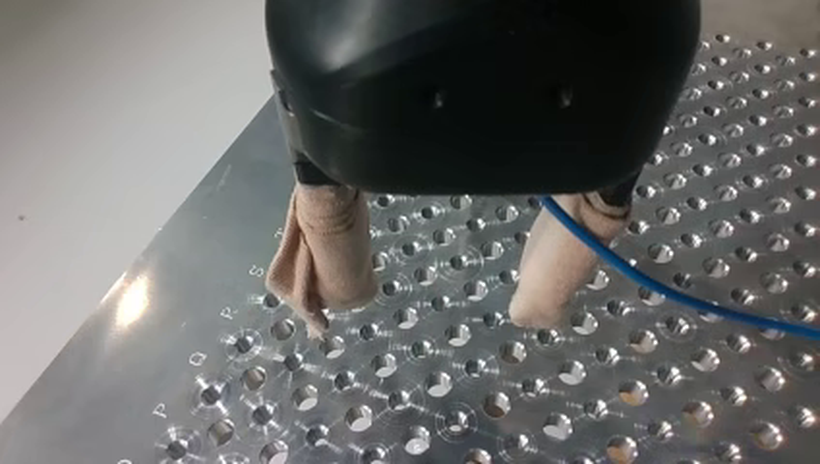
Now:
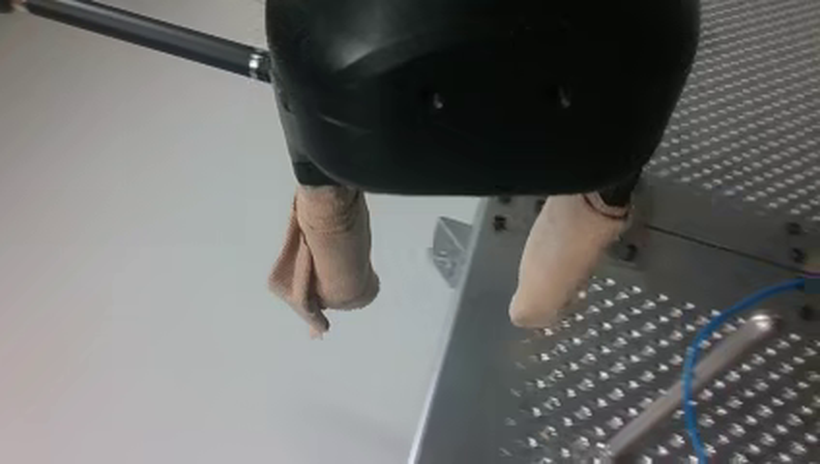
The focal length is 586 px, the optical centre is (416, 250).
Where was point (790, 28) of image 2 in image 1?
out of view
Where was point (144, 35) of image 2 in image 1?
out of view
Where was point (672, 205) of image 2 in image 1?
out of view
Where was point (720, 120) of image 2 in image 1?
out of view
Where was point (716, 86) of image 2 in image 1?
out of view
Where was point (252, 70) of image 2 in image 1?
out of view
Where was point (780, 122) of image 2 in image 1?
out of view
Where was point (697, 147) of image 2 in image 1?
out of view
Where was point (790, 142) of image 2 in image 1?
out of view
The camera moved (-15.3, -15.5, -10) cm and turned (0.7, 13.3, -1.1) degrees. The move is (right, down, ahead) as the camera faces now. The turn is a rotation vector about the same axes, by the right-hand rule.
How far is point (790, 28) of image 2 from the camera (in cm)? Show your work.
Same point in image 1: out of view, so can't triangulate
Estimated depth ≈ 73.0 cm
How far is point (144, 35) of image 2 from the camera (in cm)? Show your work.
Same point in image 1: out of view, so can't triangulate
Estimated depth ≈ 59.3 cm
